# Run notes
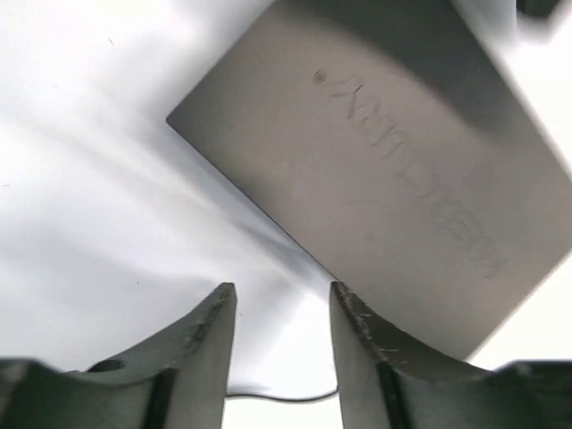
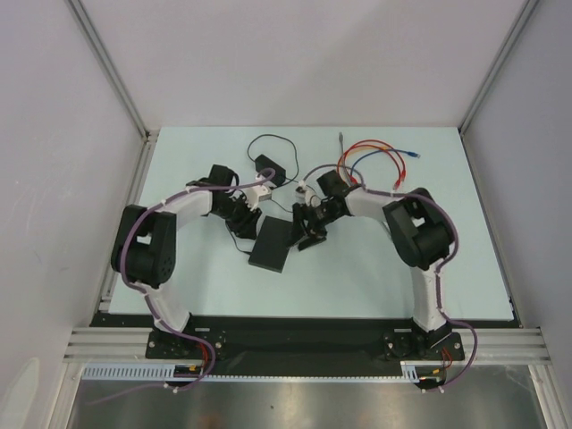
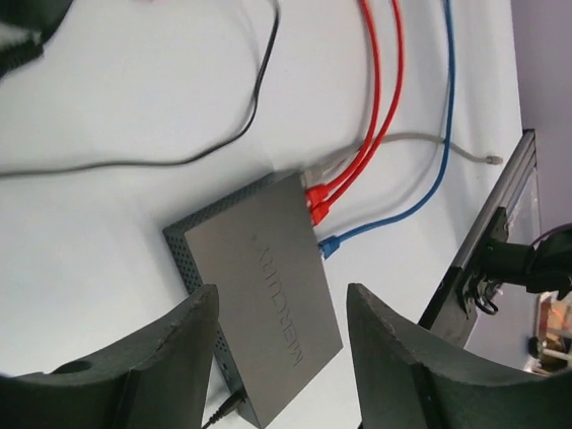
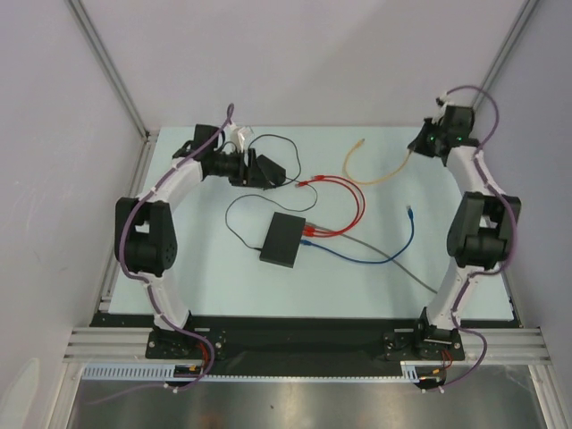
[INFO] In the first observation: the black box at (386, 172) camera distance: 14.9 centimeters
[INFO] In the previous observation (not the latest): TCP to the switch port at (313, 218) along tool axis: 13.8 centimeters
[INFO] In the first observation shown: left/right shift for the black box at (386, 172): right 3.9 centimeters
